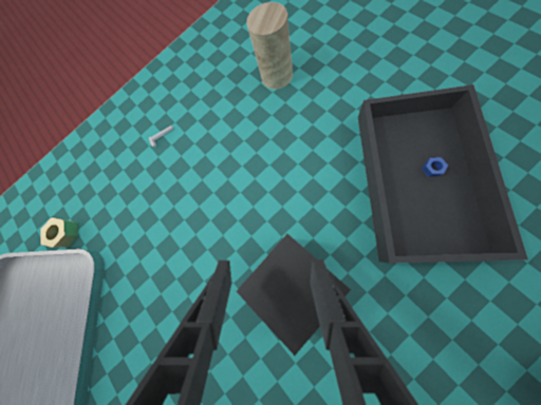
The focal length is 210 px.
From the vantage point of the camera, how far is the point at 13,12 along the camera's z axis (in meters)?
1.547

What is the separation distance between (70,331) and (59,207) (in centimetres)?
15.8

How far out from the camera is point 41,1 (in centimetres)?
151.3

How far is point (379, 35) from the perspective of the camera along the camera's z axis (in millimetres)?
262

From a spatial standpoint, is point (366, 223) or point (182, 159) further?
point (182, 159)

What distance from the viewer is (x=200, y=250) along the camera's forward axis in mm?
239

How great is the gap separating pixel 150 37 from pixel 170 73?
131.3 cm

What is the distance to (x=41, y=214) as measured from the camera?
290mm

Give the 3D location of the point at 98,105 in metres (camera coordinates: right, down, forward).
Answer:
(-0.943, -0.531, 1.173)

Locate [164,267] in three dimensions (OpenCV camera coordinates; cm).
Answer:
(-12.0, 7.4, 24.2)

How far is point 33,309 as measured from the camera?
0.837 ft

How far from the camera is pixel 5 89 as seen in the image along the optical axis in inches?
53.25

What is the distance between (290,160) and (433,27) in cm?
23.3

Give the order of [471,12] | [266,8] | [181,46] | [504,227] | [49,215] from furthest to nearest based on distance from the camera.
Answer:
[181,46] → [49,215] → [471,12] → [266,8] → [504,227]

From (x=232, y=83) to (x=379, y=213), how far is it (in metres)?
0.243

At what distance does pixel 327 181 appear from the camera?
0.231m

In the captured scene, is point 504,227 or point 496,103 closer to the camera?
point 504,227
